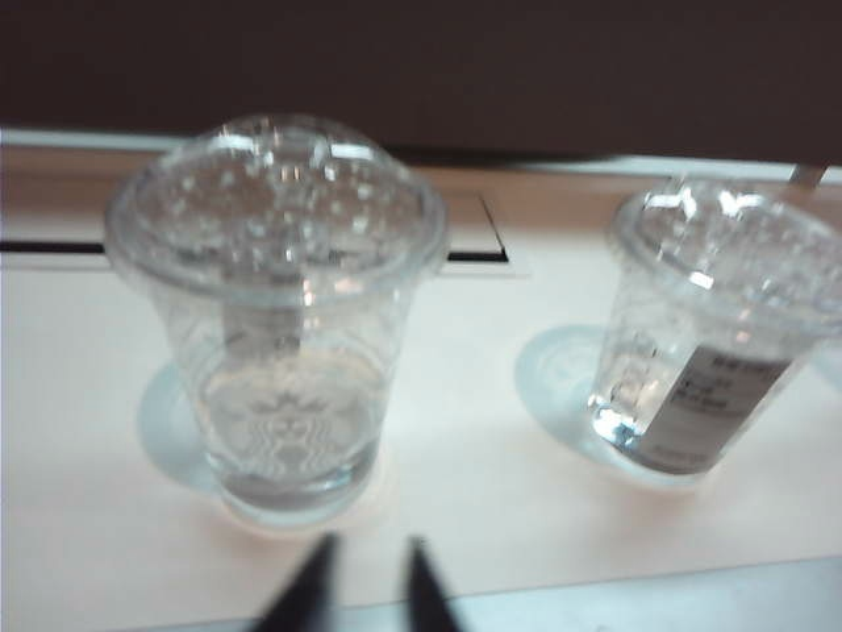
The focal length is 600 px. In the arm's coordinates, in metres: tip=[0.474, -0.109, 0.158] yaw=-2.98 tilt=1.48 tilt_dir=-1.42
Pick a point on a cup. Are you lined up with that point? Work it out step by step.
Cup: at (283, 317)
Where the gripper would land if lowered vertically: below the picture
Error right in the picture: about -0.028 m
Error up in the picture: about 0.068 m
Picture right, in the arm's axes = (cos(yaw), sin(yaw)) = (cos(-2.98), sin(-2.98)) = (-0.987, -0.161)
Picture up, in the arm's axes = (-sin(yaw), cos(yaw)) = (0.161, -0.987)
Move = error right * picture right + error up * picture up = -0.028 * (-0.987, -0.161) + 0.068 * (0.161, -0.987) = (0.039, -0.063) m
New position = tip + move = (0.474, -0.109) + (0.039, -0.063) = (0.513, -0.172) m
Distance to move = sqrt(0.039^2 + (-0.063)^2) = 0.074 m
Lined up (within 0.02 m)? 0.074 >= 0.02, so no
